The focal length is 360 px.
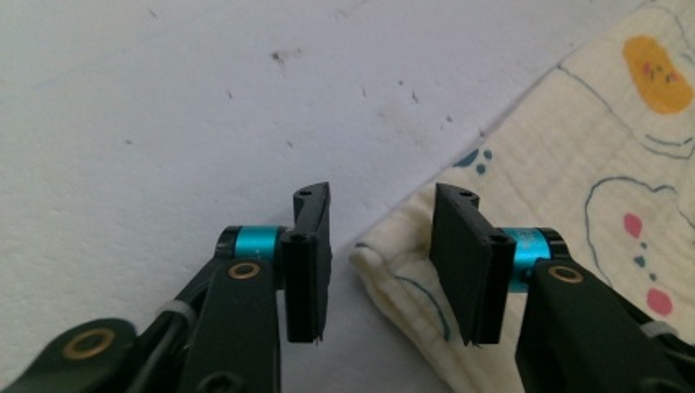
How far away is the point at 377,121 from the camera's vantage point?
0.453 ft

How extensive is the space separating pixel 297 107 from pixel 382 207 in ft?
0.173

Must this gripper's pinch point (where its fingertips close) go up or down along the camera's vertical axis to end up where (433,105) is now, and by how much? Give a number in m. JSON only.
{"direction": "up", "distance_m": 0.045}

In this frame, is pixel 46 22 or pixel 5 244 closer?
pixel 5 244

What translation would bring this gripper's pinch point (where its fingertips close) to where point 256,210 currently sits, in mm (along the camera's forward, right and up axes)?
(2, -39, 3)

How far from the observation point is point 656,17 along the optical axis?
0.186 m

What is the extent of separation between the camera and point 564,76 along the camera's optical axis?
0.158 m

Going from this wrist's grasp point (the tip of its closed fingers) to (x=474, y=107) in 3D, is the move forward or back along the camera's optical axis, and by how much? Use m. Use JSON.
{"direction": "forward", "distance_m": 0.034}

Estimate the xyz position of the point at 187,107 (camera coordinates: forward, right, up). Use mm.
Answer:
(132, -59, 33)

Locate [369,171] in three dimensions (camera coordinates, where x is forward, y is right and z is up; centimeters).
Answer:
(12.8, 0.8, 0.9)

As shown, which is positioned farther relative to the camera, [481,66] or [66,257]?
[481,66]

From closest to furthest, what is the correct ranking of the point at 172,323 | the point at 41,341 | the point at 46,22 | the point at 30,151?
the point at 172,323 < the point at 41,341 < the point at 30,151 < the point at 46,22

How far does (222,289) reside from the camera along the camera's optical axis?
0.206 ft

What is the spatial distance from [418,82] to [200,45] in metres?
0.092

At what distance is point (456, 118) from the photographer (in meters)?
0.143

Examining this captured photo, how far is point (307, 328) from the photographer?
0.242 ft

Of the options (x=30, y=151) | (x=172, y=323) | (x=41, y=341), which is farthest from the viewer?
(x=30, y=151)

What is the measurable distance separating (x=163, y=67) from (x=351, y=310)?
11.7 cm

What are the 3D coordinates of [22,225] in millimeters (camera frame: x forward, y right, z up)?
(105, -97, -9)

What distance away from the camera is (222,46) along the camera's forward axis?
0.147 m

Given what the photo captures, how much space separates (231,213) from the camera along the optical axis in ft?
0.375

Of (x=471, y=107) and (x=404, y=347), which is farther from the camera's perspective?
(x=471, y=107)

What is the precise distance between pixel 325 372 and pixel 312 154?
0.071 meters

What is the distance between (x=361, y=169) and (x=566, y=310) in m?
0.080

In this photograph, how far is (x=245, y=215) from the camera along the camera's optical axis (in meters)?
0.115

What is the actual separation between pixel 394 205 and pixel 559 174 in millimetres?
61

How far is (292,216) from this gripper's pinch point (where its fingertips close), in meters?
0.028
